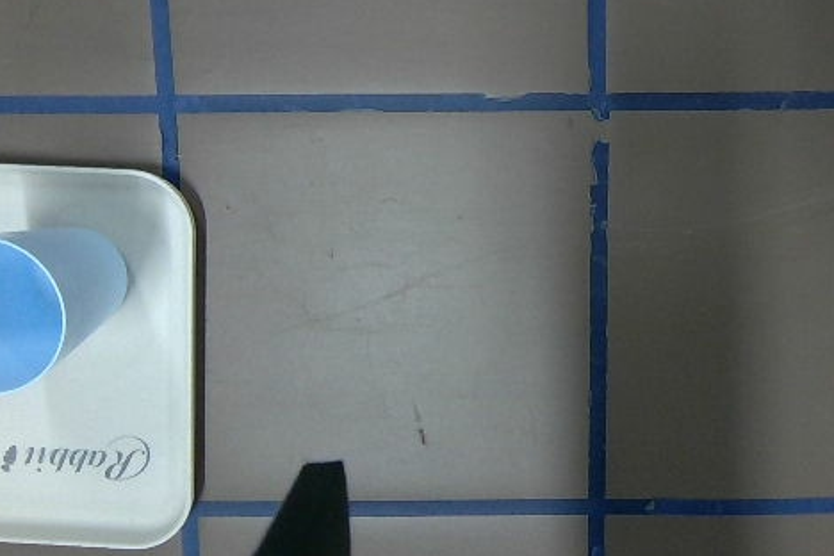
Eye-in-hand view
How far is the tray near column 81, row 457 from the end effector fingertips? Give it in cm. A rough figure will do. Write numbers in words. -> Forty-four centimetres.
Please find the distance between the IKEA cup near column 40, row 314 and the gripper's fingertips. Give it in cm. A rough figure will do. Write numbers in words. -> Forty-one centimetres.
